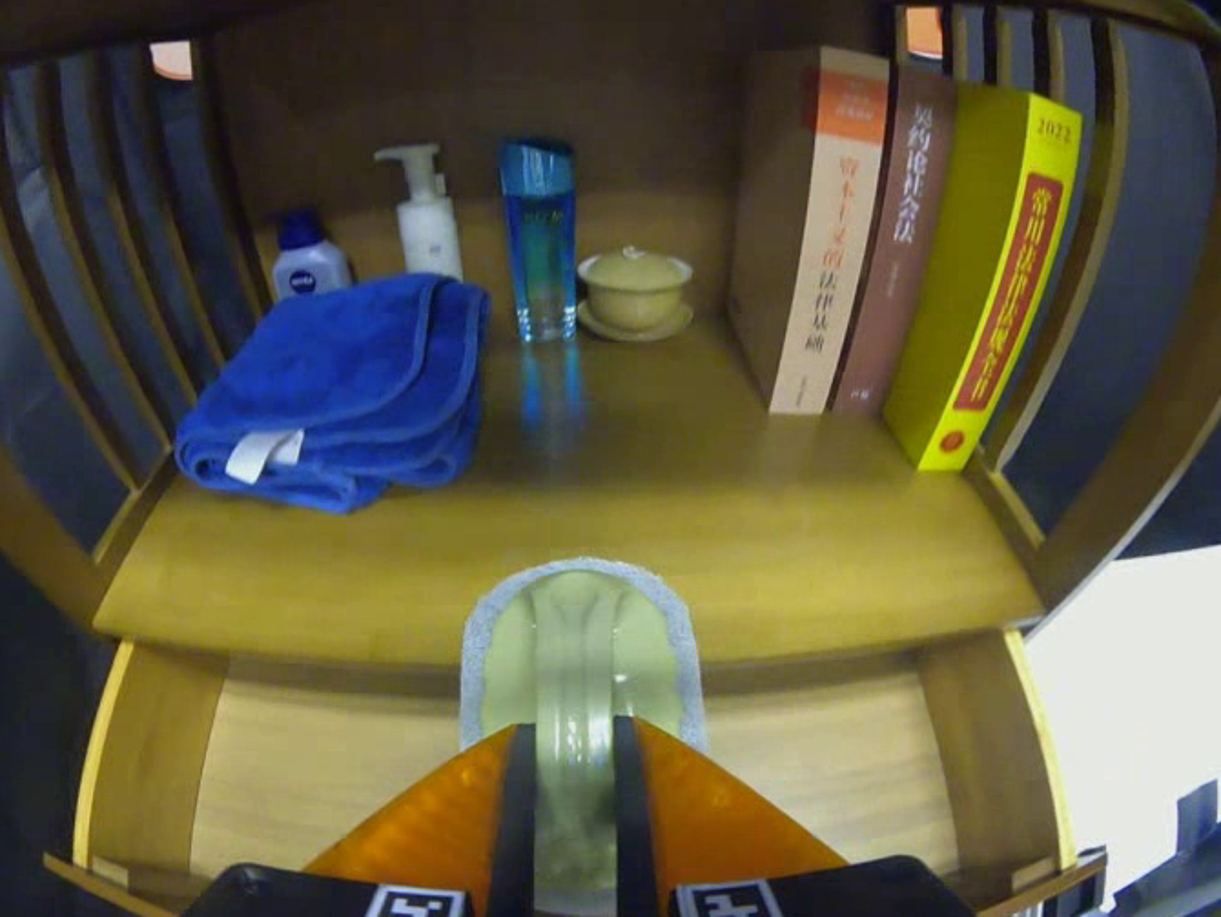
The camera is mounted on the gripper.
For horizontal centring in the image, the folded blue towel at (341, 387) has to move to the right.
If the folded blue towel at (341, 387) were picked up and set down at the lidded cup, it would have traveled across the image to the right.
The drawer at (294, 773) is the target; the vertical direction the lidded cup needs to travel in the image is down.
The direction the drawer at (294, 773) must move sideways to be horizontally centred in the image is right.
The lidded cup is placed, relative to the pump bottle at (427, 208), to the right in this shot.
